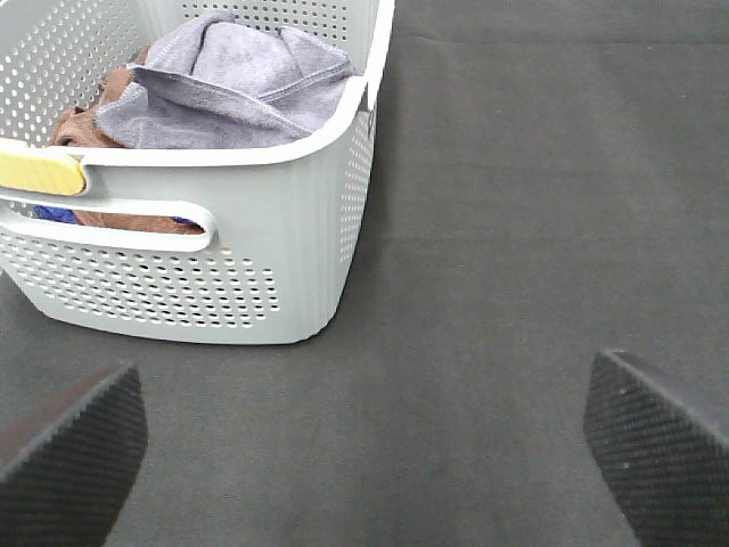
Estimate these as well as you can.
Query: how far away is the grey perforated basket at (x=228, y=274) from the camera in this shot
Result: around 32.9 centimeters
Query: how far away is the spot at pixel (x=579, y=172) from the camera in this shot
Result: around 53.1 centimeters
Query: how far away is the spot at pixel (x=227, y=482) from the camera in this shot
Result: around 35.1 centimeters
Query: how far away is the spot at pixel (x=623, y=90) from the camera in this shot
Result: around 61.4 centimeters
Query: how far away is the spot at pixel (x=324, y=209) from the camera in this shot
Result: around 30.9 centimeters
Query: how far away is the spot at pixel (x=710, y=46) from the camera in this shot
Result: around 67.2 centimeters
